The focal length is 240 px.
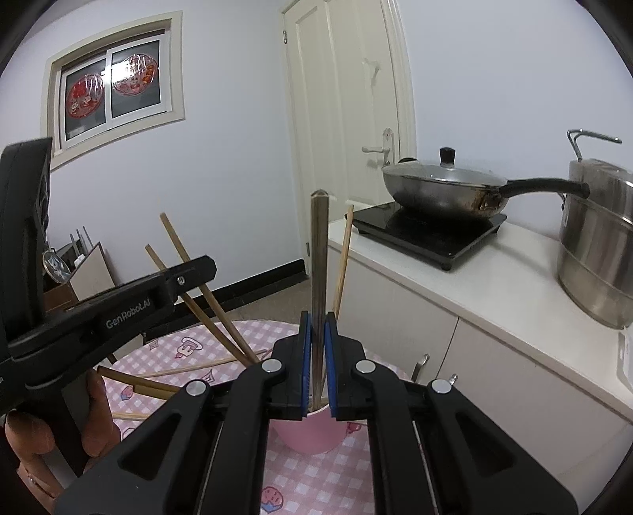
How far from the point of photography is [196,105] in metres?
1.142

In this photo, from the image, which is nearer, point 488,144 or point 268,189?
point 488,144

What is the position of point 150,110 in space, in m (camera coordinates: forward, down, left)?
(1.053, -0.916, 1.028)

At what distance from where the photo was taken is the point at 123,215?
1137 millimetres

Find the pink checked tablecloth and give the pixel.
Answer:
[301, 483]

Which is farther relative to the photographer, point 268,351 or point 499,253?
point 499,253

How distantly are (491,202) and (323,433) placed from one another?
45.1cm

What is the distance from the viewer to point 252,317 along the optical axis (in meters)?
1.511

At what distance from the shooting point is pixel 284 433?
0.181 meters

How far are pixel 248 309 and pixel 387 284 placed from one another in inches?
52.24

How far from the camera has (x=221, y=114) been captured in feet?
4.074

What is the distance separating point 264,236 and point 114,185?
1105 mm

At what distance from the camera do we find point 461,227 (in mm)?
435

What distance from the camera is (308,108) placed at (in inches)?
48.79

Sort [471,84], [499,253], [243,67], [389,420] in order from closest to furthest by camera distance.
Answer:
[389,420] → [499,253] → [471,84] → [243,67]

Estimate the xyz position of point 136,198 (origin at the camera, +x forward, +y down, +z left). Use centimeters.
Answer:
(115.4, -35.8, 107.9)

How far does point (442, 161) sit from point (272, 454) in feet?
2.045

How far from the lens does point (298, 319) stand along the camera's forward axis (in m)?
1.450
